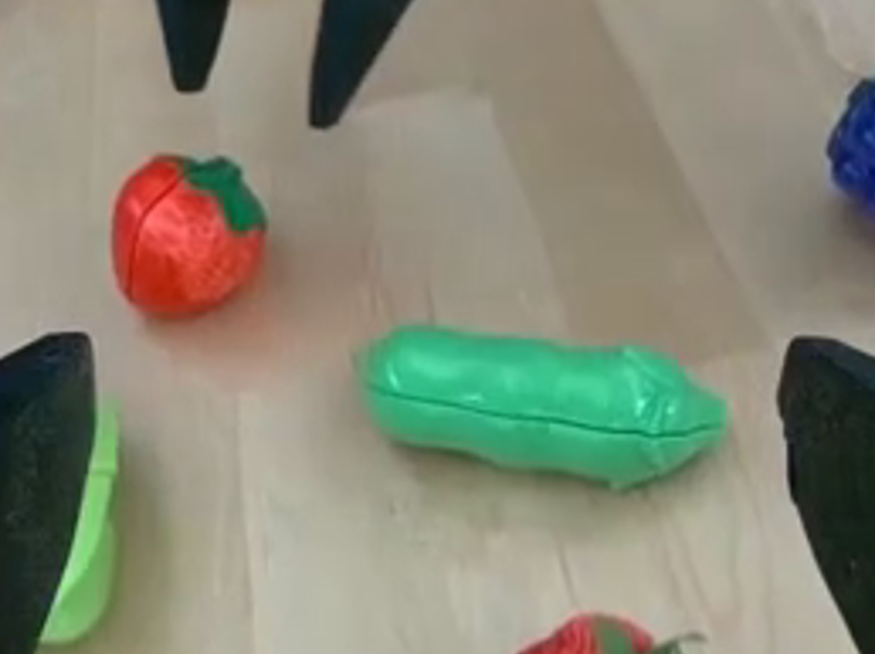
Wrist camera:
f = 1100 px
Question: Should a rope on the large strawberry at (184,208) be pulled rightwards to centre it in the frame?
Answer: Yes

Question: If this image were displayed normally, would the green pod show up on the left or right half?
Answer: Right

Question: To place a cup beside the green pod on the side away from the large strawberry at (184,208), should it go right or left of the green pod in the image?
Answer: Right

